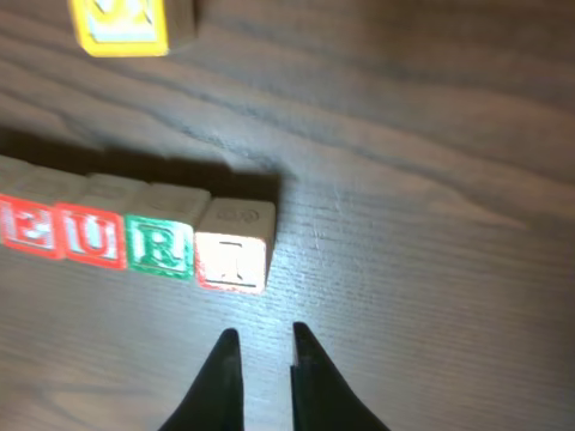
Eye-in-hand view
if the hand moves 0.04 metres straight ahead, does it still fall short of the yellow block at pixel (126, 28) yes
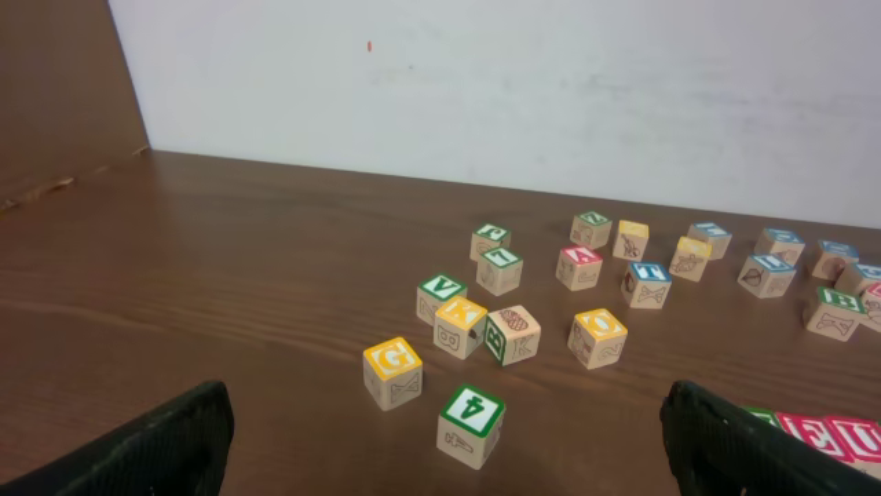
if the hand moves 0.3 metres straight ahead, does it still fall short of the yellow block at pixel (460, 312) no
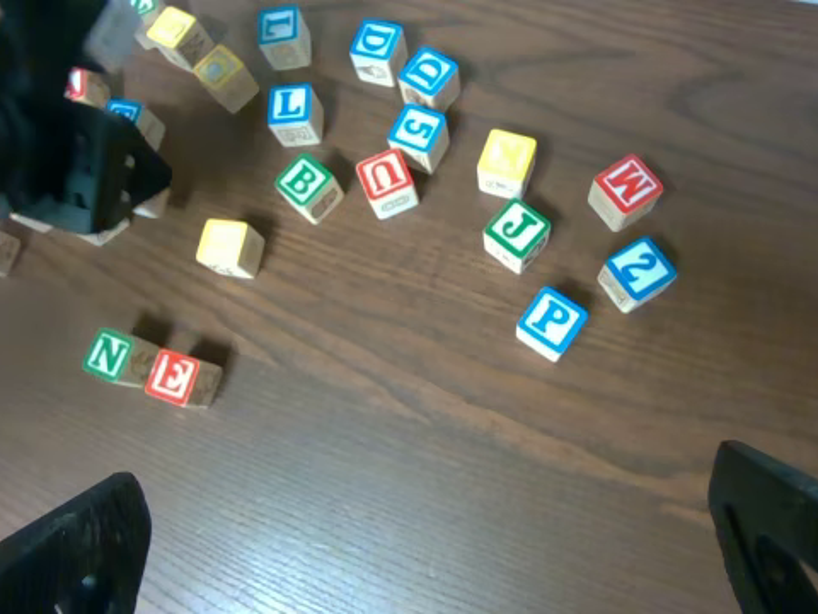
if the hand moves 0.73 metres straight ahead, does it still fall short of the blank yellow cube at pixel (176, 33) no
